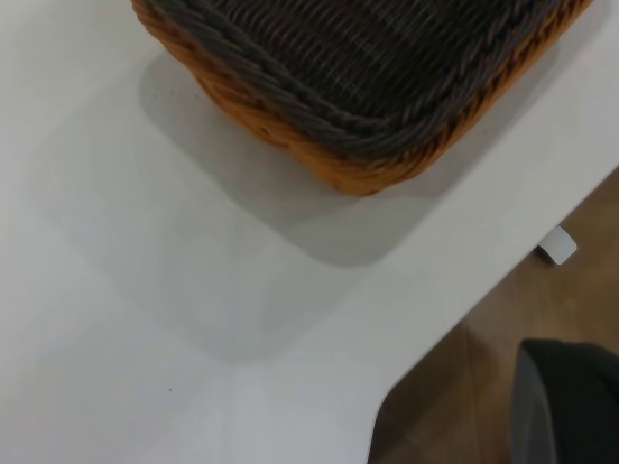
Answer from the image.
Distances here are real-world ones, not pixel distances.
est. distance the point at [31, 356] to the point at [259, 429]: 15.1 cm
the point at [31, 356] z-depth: 43.5 cm
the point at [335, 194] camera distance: 45.5 cm
